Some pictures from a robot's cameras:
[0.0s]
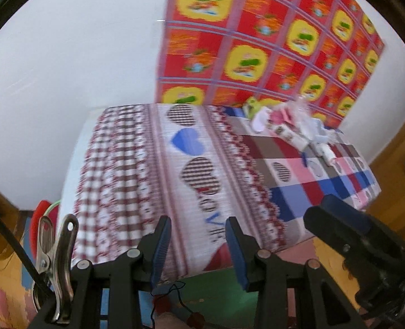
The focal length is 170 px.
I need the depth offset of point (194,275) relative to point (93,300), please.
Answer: Roughly 17.8 cm.
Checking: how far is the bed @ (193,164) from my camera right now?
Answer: Close to 33.1 cm.
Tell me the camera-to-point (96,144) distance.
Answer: The camera is 31.2 cm from point (96,144).
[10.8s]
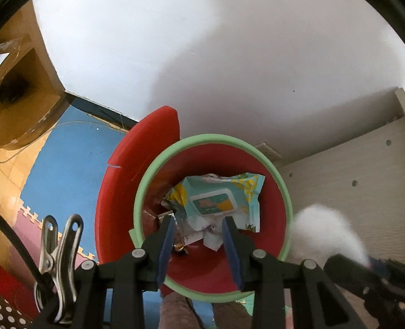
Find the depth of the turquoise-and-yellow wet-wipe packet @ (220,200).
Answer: Looks like 33.5 cm.
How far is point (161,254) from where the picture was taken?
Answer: Close to 7.9 cm.
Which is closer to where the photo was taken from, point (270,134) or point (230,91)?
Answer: Pretty sure it's point (230,91).
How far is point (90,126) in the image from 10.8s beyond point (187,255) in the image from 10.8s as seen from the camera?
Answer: About 27.0 cm further away.
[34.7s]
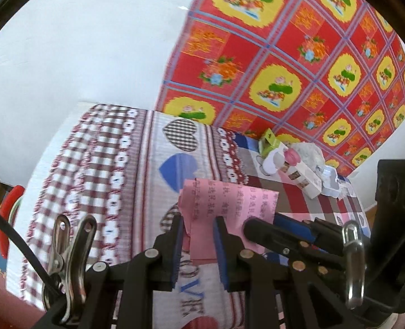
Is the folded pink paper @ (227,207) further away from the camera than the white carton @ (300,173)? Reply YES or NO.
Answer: NO
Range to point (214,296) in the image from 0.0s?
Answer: It's roughly 76.6 cm from the lens.
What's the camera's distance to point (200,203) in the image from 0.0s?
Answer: Point (200,203) in the image from 0.0s sits about 28.2 cm away.
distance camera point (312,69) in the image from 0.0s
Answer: It's about 41.7 cm away.
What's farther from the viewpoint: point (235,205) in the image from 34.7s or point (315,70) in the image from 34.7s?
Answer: Probably point (315,70) in the image from 34.7s.
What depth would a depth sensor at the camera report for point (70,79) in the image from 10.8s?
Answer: Maybe 43.7 cm.
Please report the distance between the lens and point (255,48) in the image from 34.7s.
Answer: Roughly 24.5 cm from the viewpoint.
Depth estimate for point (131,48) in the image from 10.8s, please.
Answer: I'd say 29.1 cm.
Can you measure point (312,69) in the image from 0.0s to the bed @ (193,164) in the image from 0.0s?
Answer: Just about 50.2 cm.
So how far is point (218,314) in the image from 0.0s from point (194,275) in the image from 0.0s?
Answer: ~83.5 cm
